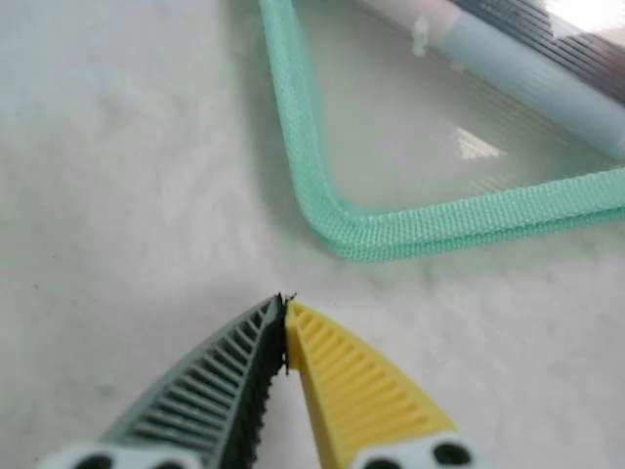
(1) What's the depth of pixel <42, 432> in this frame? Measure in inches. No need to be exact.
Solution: 7 inches
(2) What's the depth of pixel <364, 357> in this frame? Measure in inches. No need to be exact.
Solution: 4 inches
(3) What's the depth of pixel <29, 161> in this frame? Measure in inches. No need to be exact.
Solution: 8 inches
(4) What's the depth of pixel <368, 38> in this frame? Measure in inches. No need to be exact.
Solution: 8 inches
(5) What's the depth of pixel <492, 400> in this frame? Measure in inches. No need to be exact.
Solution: 7 inches
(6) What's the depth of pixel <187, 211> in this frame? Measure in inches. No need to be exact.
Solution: 7 inches
